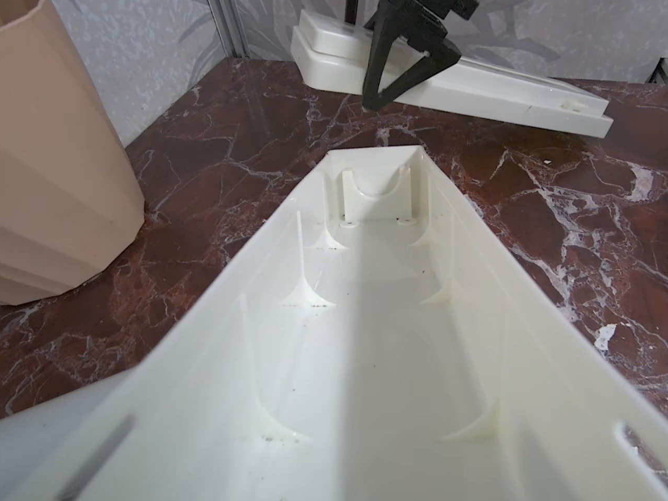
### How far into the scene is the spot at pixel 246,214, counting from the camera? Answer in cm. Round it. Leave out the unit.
38

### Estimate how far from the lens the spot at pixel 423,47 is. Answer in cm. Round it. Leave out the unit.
24

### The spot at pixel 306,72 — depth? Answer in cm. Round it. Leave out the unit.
27

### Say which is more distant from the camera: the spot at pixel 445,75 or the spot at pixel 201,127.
spot at pixel 201,127

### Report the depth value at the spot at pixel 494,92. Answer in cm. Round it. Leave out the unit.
30

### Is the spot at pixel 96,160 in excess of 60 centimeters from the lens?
no

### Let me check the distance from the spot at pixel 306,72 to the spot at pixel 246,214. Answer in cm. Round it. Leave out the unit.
16

